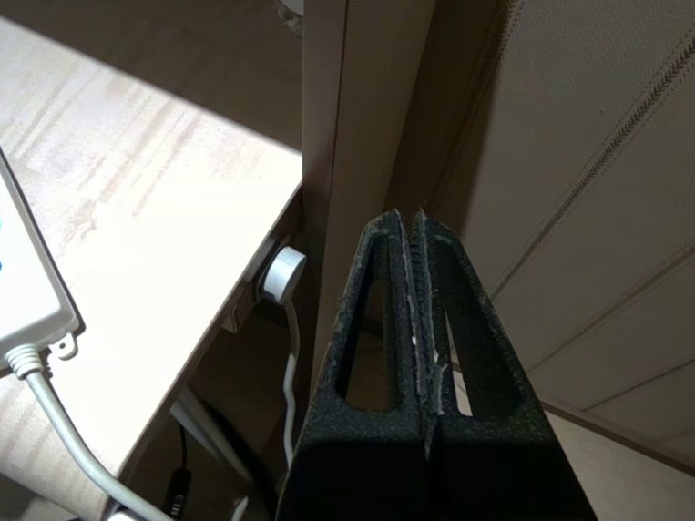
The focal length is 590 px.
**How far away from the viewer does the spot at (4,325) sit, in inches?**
10.4 inches

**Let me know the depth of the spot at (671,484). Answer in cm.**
107.1 centimeters

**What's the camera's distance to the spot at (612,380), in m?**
0.938 meters

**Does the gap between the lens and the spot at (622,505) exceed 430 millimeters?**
Yes

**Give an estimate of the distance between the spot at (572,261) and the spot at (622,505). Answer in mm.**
596 millimeters

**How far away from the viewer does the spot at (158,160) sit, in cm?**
33.8 centimeters

